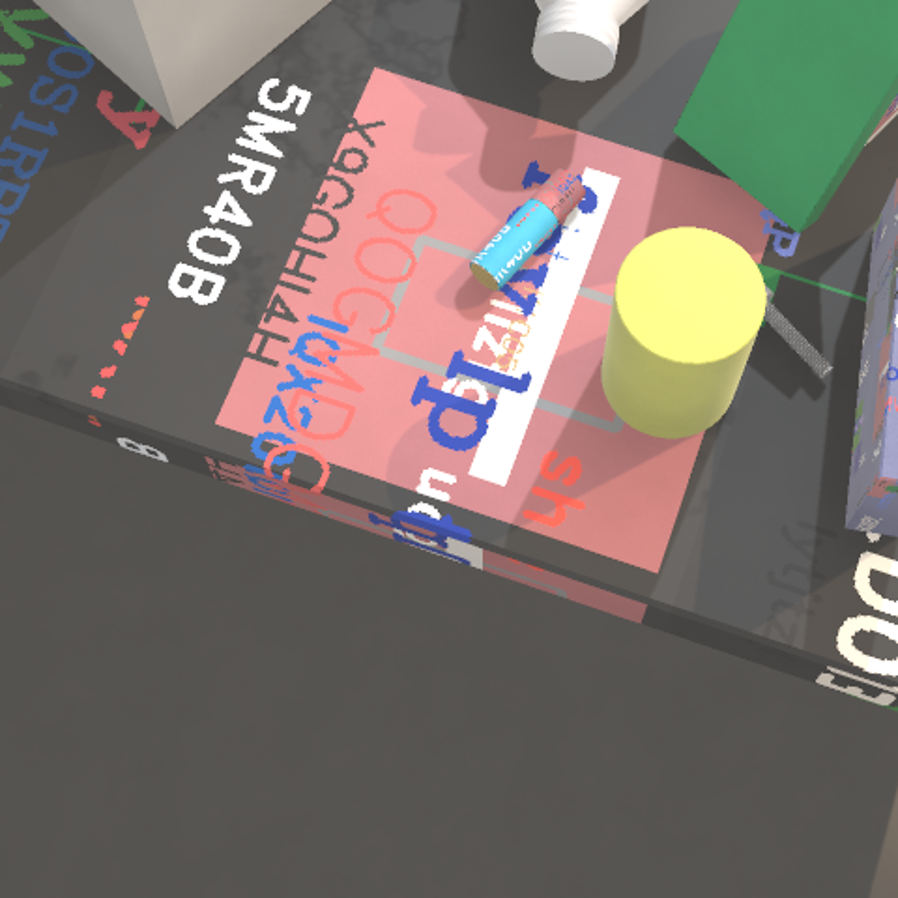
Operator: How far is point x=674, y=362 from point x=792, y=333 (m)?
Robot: 0.084 m
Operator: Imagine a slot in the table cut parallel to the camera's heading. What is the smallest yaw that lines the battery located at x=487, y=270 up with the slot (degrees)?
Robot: 44 deg
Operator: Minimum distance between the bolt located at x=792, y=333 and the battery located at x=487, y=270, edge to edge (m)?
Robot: 0.069 m
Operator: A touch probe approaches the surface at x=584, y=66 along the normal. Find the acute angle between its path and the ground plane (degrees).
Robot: 0 deg
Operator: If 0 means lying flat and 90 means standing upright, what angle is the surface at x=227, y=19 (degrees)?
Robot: 90 deg
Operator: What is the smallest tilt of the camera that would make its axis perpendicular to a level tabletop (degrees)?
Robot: 20 deg
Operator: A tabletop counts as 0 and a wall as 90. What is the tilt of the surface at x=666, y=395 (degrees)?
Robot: 90 deg
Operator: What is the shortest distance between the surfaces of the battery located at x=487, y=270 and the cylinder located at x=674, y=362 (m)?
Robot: 0.042 m
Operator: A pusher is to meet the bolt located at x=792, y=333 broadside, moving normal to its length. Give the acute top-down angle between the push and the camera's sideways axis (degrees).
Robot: 35 deg
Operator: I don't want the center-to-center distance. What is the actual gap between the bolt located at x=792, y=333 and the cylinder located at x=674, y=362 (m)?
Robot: 0.012 m
